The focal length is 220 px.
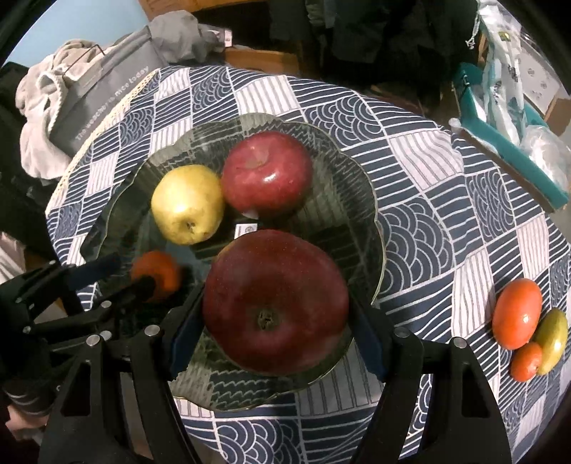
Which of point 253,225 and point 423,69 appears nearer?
point 253,225

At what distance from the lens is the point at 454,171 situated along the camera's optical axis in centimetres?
15.2

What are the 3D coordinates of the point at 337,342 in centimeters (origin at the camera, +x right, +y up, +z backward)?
(2.8, -5.1, -8.9)

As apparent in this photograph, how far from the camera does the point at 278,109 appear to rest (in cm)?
23.4

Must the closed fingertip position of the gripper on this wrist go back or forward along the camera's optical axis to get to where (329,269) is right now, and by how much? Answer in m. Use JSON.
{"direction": "back", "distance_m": 0.040}

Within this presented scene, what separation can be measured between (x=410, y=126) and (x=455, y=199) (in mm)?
96

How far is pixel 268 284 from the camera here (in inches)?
3.13

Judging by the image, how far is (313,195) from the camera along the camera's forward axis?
0.20 meters

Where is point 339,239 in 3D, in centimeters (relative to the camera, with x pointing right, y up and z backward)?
(5.2, -0.7, -17.5)

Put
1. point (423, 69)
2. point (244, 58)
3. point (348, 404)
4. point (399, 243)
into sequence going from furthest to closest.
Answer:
point (244, 58) > point (423, 69) > point (399, 243) > point (348, 404)

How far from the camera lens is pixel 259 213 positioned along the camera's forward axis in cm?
16.3

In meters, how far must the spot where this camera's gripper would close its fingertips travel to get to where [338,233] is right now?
0.08

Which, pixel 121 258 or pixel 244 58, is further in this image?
pixel 244 58

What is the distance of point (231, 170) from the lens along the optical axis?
0.16m

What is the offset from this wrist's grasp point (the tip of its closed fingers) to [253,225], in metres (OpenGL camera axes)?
(-0.022, 0.041, -0.068)

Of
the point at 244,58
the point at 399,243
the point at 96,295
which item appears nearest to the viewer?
the point at 399,243

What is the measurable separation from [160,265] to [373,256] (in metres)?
0.15

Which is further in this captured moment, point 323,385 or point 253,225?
point 253,225

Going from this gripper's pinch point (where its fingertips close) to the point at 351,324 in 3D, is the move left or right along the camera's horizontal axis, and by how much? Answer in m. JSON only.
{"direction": "right", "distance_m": 0.034}

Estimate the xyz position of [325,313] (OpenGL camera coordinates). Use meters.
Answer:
(0.019, -0.032, -0.080)

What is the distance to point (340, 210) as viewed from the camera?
18.5 centimetres

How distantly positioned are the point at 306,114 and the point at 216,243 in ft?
0.56

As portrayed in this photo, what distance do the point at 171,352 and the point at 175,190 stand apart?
12.7cm

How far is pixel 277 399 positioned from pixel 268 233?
132 millimetres

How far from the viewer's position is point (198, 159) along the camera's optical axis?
0.24 meters

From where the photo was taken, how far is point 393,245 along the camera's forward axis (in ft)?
0.50

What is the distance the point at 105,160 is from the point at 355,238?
15.74 inches
